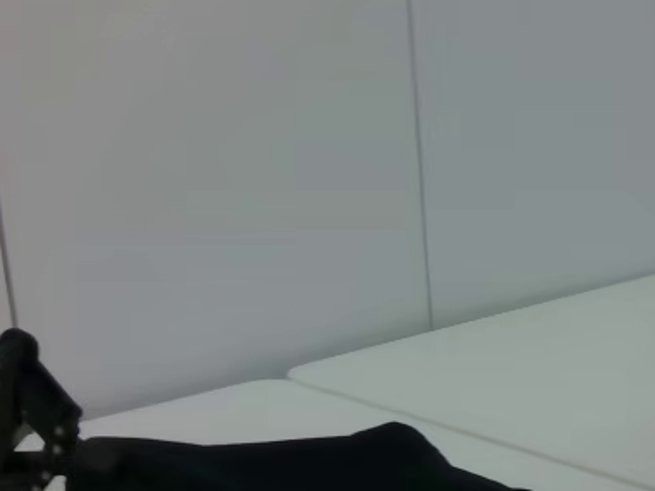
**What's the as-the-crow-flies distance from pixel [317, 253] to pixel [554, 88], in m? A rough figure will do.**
0.33

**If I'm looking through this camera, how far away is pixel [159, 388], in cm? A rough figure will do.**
86

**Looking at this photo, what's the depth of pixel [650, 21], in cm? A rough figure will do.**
114

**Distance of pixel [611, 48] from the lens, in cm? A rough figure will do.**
111

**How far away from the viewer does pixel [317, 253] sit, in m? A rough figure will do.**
0.94

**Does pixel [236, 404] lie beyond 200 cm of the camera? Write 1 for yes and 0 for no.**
0

